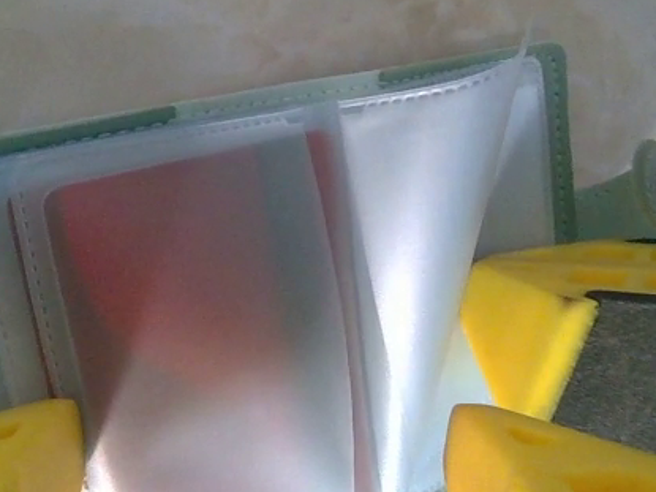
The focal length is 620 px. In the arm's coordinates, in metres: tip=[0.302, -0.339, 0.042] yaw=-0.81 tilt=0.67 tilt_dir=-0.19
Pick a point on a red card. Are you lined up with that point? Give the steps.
Red card: pixel (192, 296)
Where the gripper would land, going straight down: (223, 403)
Gap right in the picture ≈ -0.005 m
Gap up in the picture ≈ 0.019 m
Picture right, in the arm's axes = (cos(yaw), sin(yaw)) = (cos(-0.81), sin(-0.81)) = (0.689, -0.724)
Picture up, in the arm's axes = (-sin(yaw), cos(yaw)) = (0.724, 0.689)
Move = gap right * picture right + gap up * picture up = -0.005 * (0.689, -0.724) + 0.019 * (0.724, 0.689) = (0.010, 0.017) m
Target = tip + move = (0.302, -0.339) + (0.010, 0.017) = (0.312, -0.322) m
Length of the move = sqrt(0.010^2 + 0.017^2) = 0.01972 m
Lined up (within 0.02 m)? 0.01972 < 0.02, so yes
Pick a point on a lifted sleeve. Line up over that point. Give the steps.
Lifted sleeve: pixel (429, 217)
Where the gripper would land, going straight down: (223, 403)
Gap right in the picture ≈ 0.046 m
Gap up in the picture ≈ 0.029 m
Picture right, in the arm's axes = (cos(yaw), sin(yaw)) = (cos(-0.81), sin(-0.81)) = (0.689, -0.724)
Picture up, in the arm's axes = (-sin(yaw), cos(yaw)) = (0.724, 0.689)
Move = gap right * picture right + gap up * picture up = 0.046 * (0.689, -0.724) + 0.029 * (0.724, 0.689) = (0.053, -0.013) m
Target = tip + move = (0.302, -0.339) + (0.053, -0.013) = (0.355, -0.352) m
Length of the move = sqrt(0.053^2 + (-0.013)^2) = 0.055 m
Lined up already (within 0.02 m)? 0.055 >= 0.02, so no
